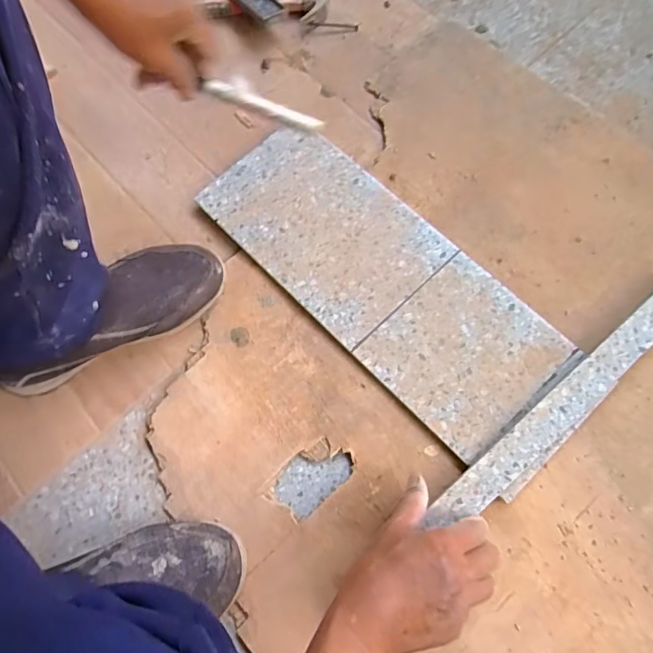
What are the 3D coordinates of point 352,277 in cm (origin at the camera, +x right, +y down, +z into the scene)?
(3.0, -5.6, 53.2)

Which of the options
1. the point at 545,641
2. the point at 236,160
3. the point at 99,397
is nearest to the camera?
the point at 545,641

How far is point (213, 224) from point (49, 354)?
0.241 meters

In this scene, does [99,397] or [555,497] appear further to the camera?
[99,397]

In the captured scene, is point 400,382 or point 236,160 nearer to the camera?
point 400,382

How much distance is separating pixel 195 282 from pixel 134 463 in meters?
0.207

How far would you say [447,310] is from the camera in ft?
1.675

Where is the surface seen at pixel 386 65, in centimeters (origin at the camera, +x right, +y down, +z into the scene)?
(8.4, -36.2, 64.2)

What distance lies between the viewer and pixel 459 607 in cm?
35.6

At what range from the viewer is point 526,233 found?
0.545m

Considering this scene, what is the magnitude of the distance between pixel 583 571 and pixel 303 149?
0.551 metres

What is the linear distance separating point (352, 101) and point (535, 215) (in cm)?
28.9

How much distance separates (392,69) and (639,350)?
18.46 inches

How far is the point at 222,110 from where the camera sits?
25.06 inches

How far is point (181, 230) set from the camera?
583mm

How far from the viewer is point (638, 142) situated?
22.97 inches

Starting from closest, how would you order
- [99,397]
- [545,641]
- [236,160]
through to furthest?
[545,641] → [99,397] → [236,160]

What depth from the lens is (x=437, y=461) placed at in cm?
47.3

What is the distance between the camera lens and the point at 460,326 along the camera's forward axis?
0.504m

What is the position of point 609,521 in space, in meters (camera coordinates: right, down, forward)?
(0.272, 0.187, 0.445)

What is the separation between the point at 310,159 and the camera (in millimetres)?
584

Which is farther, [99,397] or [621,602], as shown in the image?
[99,397]

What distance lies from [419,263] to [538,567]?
32.9 cm
